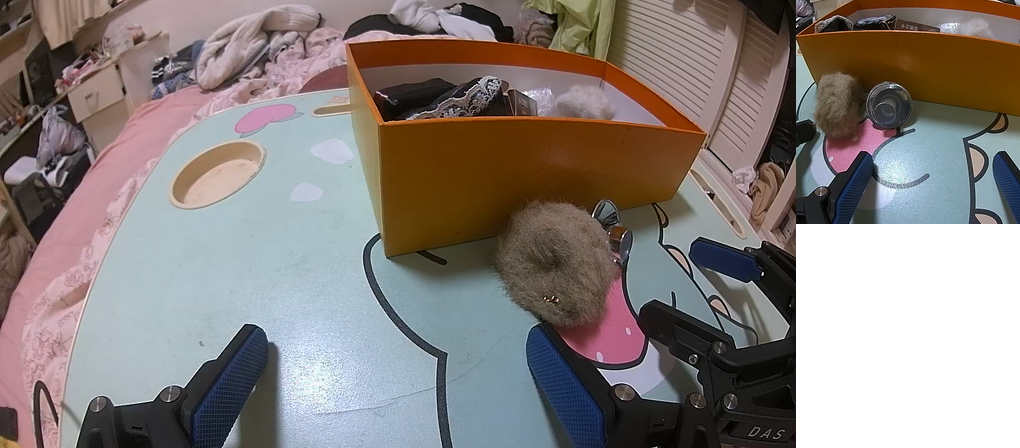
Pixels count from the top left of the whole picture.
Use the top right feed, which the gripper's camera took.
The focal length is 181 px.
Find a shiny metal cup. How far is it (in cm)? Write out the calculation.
Pixel: (889, 109)
Edges: (889, 82), (889, 129)
Size in the image = 129 − 82 = 47 px
Real size ≈ 3.5 cm
Depth = focal length × real size ÷ size in the image = 181 × 3.5 ÷ 47 = 13.5 cm
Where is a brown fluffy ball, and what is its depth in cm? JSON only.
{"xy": [837, 106], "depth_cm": 11.5}
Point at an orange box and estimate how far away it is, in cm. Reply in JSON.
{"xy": [932, 74], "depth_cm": 13.2}
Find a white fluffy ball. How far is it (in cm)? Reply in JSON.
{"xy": [976, 28], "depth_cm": 15.7}
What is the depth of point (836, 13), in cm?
18.2
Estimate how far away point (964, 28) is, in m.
0.165
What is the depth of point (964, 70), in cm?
12.3
